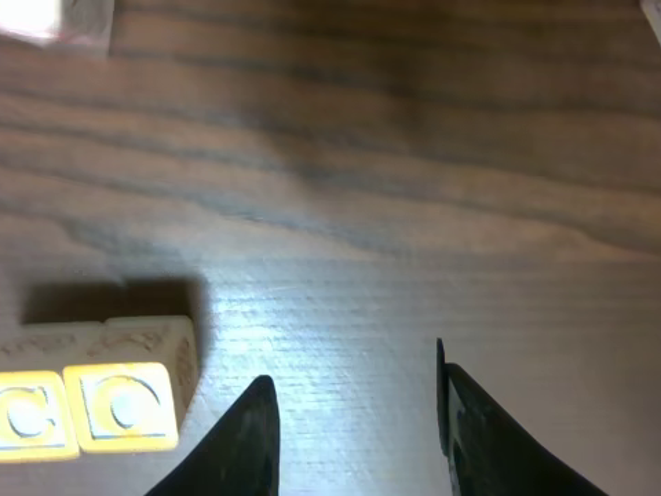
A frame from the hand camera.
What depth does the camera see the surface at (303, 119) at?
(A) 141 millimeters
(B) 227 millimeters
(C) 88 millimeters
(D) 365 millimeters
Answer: A
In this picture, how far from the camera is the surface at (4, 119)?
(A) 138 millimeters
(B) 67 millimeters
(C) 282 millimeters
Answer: A
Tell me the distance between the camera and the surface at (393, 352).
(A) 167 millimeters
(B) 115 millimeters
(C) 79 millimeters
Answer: A
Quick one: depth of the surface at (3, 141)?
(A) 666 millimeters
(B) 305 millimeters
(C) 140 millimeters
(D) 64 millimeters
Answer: C
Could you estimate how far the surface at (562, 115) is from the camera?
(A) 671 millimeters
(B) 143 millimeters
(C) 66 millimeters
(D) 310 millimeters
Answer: B
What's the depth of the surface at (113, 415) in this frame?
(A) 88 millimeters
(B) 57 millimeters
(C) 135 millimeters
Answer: C
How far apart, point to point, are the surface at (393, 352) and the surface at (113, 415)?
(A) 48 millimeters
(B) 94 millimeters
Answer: B
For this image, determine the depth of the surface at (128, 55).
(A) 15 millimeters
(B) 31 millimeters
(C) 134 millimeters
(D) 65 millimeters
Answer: C
